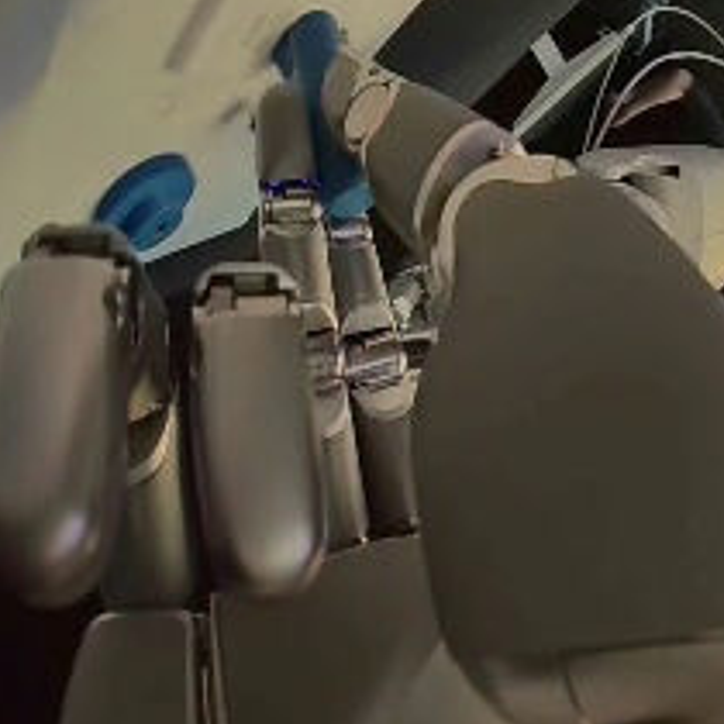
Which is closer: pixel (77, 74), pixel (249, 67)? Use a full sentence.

Looking at pixel (77, 74) and pixel (249, 67), what sits nearer the lens is pixel (77, 74).

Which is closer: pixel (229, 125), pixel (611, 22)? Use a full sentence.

Looking at pixel (229, 125) and pixel (611, 22), what sits nearer the lens is pixel (229, 125).

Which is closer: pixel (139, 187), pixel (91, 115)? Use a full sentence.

Looking at pixel (139, 187) and pixel (91, 115), what sits nearer the lens is pixel (91, 115).

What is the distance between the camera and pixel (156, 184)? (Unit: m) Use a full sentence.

The distance from the camera to pixel (156, 184) comes out to 0.231 metres.

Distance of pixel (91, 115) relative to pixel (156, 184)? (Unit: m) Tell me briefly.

As the crow flies, pixel (156, 184) to pixel (91, 115) is 0.062 metres.

